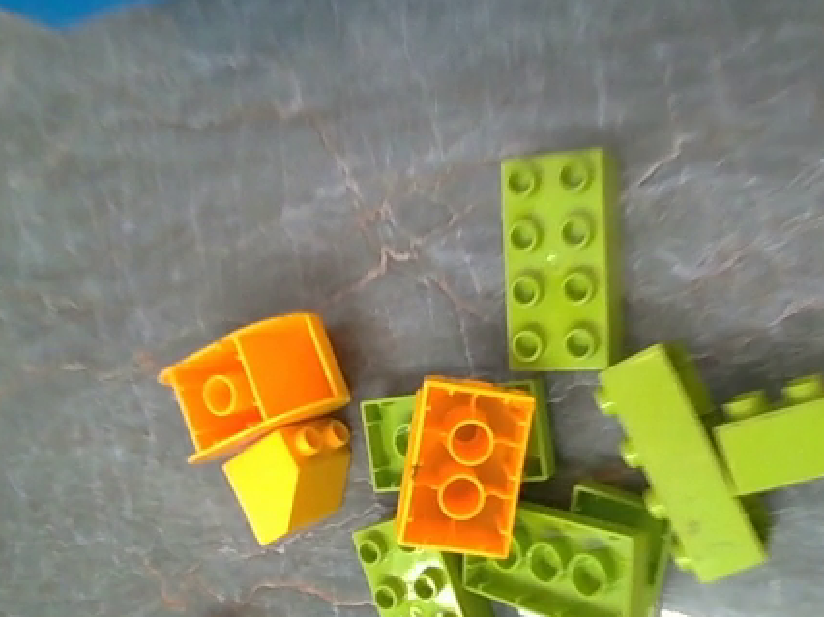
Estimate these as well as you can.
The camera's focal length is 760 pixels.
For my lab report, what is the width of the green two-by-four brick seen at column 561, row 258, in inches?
~1.3 inches.
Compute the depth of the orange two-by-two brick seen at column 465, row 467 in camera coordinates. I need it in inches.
~8.6 inches.
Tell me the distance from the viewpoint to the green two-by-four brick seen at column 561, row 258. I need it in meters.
~0.222 meters.
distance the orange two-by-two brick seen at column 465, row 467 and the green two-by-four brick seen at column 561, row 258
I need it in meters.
~0.067 meters.
